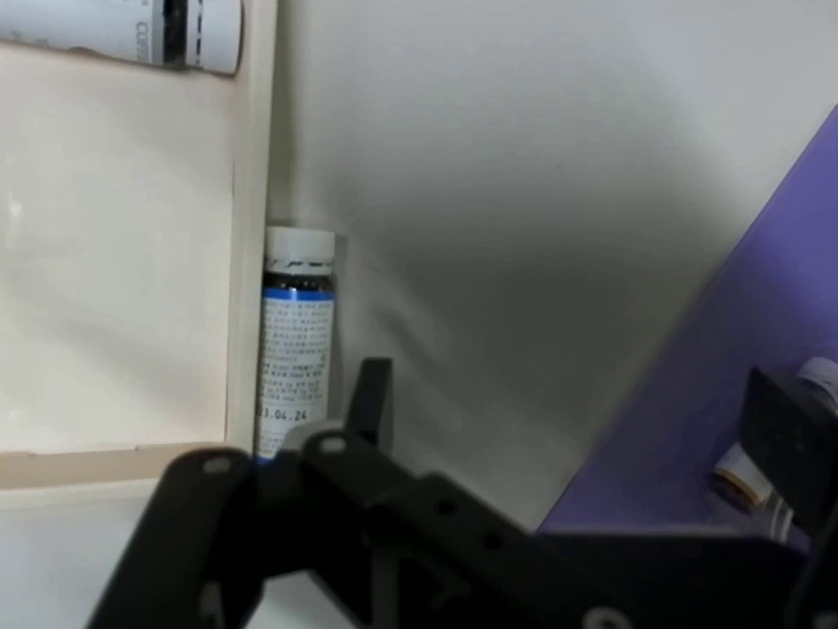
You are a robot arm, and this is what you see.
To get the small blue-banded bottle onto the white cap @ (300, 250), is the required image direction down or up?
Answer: up
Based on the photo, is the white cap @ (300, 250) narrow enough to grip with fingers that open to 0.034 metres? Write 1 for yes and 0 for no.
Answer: 1
